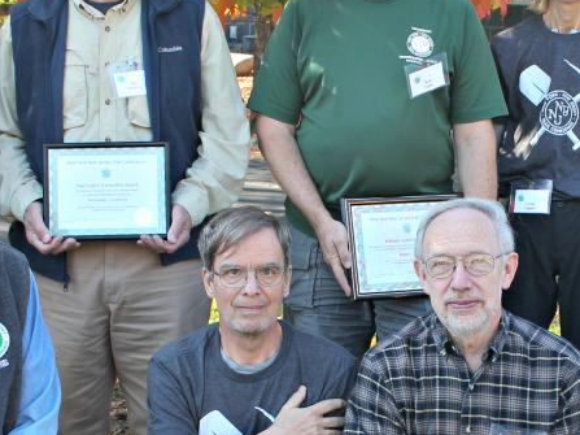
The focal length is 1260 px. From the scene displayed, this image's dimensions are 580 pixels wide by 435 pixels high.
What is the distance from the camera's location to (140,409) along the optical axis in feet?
15.8

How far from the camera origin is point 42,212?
4619mm

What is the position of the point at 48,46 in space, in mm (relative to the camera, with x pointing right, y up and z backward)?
(-852, 612, -4649)

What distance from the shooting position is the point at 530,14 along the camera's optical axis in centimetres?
483

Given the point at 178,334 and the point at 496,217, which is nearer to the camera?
the point at 496,217

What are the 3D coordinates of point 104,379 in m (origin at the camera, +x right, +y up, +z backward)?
(-0.68, -0.60, -4.83)

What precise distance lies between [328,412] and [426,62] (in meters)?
1.31

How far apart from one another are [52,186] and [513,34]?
1.75 metres

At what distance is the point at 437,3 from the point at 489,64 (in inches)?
11.4

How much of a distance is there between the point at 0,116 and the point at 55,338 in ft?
2.73

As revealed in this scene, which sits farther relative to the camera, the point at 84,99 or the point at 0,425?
the point at 84,99

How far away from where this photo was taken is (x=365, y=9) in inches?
179

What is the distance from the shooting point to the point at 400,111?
4.46 metres

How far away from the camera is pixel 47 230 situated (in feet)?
15.0

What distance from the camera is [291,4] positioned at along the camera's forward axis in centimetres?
462

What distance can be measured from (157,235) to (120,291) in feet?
0.89

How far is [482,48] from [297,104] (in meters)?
0.70

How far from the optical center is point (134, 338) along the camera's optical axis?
15.5 feet

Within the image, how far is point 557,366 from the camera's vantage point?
379 cm

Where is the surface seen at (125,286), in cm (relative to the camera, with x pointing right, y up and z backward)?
(-59, -25, -466)

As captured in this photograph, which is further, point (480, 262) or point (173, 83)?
point (173, 83)
